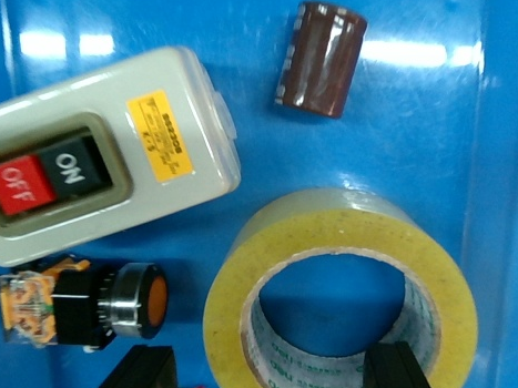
Reading the scene right to left like a line of text, which comes first, the dark brown cylinder seen at (322, 59) or the tape?
the tape
Someone sees this photo reflected in a mirror. Which half, right or left, should they look at to find the tape?
left
Trimming the picture strip by strip from its top, does the dark brown cylinder seen at (322, 59) survive longer than the tape?
no
If only the right half of the picture were blacked out, would the grey switch box seen at (89, 156) be mostly blacked out too?
no
